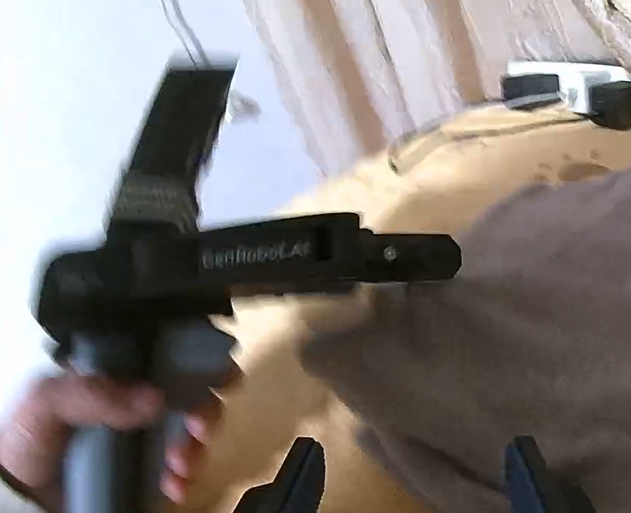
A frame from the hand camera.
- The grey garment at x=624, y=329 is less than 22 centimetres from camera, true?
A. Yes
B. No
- A
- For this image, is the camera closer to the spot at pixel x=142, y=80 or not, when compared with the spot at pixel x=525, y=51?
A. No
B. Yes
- A
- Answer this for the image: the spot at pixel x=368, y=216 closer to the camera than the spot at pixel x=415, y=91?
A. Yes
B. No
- A
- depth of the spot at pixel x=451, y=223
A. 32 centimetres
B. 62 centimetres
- A
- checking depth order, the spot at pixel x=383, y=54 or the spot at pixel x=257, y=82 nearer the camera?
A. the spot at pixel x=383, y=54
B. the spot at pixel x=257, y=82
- A
